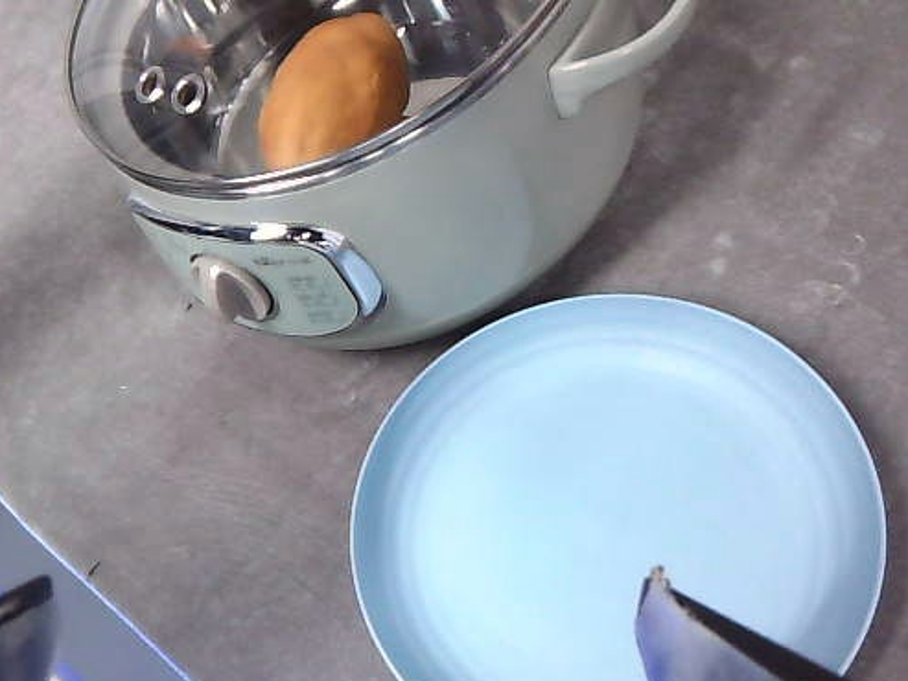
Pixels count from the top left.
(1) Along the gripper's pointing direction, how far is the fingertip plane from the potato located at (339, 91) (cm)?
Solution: Approximately 27.5 cm.
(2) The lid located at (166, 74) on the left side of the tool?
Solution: Yes.
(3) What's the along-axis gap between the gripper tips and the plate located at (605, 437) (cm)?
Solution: Approximately 22.1 cm.
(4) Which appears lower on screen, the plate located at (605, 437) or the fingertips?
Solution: The fingertips.
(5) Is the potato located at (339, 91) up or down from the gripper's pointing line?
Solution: Up.
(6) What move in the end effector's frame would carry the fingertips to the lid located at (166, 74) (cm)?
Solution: 8.8 cm to the left; 9.1 cm up; 32.4 cm forward.
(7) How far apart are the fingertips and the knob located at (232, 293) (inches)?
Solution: Approximately 9.7 in.
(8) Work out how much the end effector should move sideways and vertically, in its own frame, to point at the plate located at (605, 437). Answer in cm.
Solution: 11.0 cm to the right; 5.7 cm down.
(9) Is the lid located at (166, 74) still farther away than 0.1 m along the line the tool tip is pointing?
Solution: Yes.
